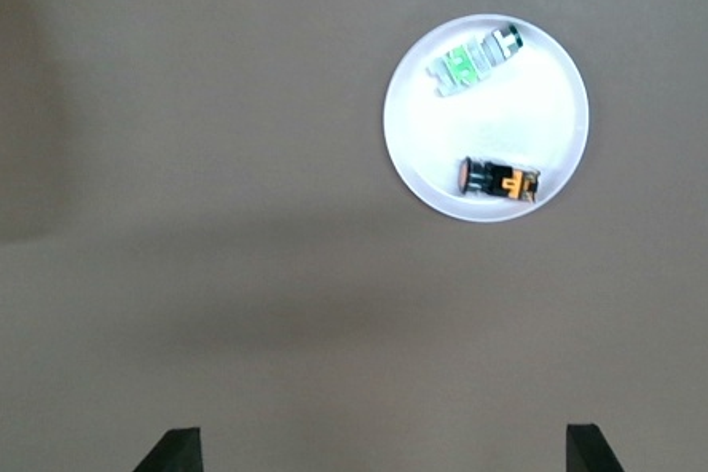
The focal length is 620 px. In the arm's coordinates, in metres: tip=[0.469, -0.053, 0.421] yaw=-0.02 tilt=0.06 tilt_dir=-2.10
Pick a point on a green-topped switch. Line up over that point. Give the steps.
Green-topped switch: at (474, 61)
Going straight down, the gripper lands at: (422, 200)
Error right in the image ~ 0.047 m
Error up in the image ~ 0.124 m
Image right, in the arm's axes = (cos(yaw), sin(yaw)) = (cos(-0.02), sin(-0.02)) = (1.000, -0.020)
Image up, in the arm's axes = (-sin(yaw), cos(yaw)) = (0.020, 1.000)
Move = error right * image right + error up * image up = 0.047 * (1.000, -0.020) + 0.124 * (0.020, 1.000) = (0.049, 0.123) m
Target = tip + move = (0.469, -0.053) + (0.049, 0.123) = (0.518, 0.070) m
Length of the move = sqrt(0.049**2 + 0.123**2) = 0.132 m
Lined up before the move (within 0.02 m)? 0.132 >= 0.02, so no
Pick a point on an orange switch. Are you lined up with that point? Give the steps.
Orange switch: at (499, 180)
Going straight down, the gripper lands at: (422, 200)
Error right in the image ~ 0.069 m
Error up in the image ~ 0.019 m
Image right, in the arm's axes = (cos(yaw), sin(yaw)) = (cos(-0.02), sin(-0.02)) = (1.000, -0.020)
Image up, in the arm's axes = (-sin(yaw), cos(yaw)) = (0.020, 1.000)
Move = error right * image right + error up * image up = 0.069 * (1.000, -0.020) + 0.019 * (0.020, 1.000) = (0.069, 0.018) m
Target = tip + move = (0.469, -0.053) + (0.069, 0.018) = (0.538, -0.035) m
Length of the move = sqrt(0.069**2 + 0.018**2) = 0.071 m
Lined up (within 0.02 m)? 0.071 >= 0.02, so no
